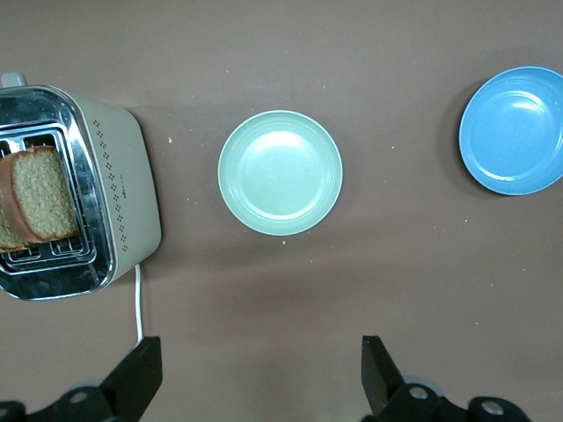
To bring the toaster near [97, 136] to the middle of the view, should the image content be dragged right or left?

Right.

Which direction, left or right, do you sweep the toaster near [97, 136] to get it closer to the gripper, as the camera sees it?

Right.

